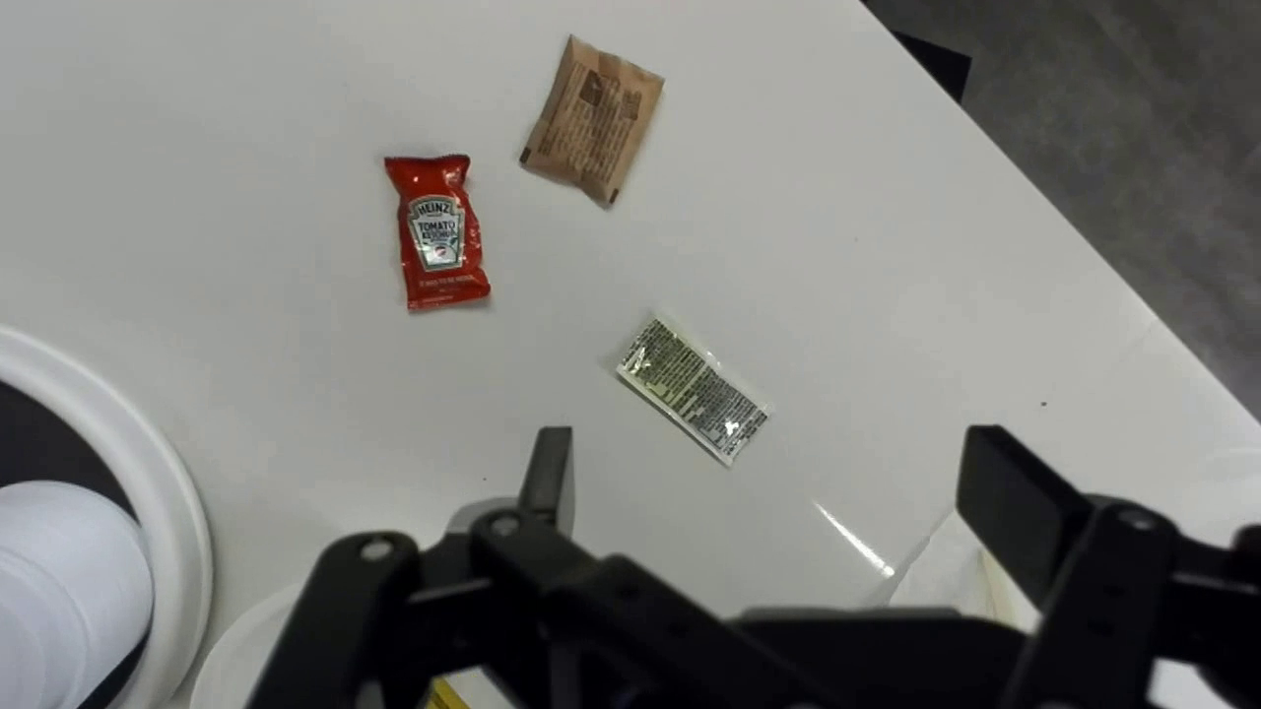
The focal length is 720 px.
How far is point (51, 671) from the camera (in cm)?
26.4
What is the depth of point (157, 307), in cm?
33.6
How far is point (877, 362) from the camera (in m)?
0.370
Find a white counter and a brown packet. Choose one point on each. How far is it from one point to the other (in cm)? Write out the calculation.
White counter: at (245, 119), depth ≈ 32.7 cm
Brown packet: at (594, 122), depth ≈ 33.6 cm
Difference in the image plane ≈ 15.7 cm
Depth difference = 33.6 − 32.7 = 0.9 cm
Total distance = √(difference in the image plane² + depth difference²) = √(15.7² + 0.9²) = 15.7 cm
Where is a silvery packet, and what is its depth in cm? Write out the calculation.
Location: (696, 391)
Edge pixels: (631, 339), (751, 438)
Span in the image = √((751 − 631)² + (438 − 339)²) = 156 px
True span ≈ 8.0 cm
Depth = focal length × true span / span in the image = 720 × 8.0 / 156 = 36.9 cm
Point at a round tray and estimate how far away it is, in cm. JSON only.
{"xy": [162, 473], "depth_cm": 32.8}
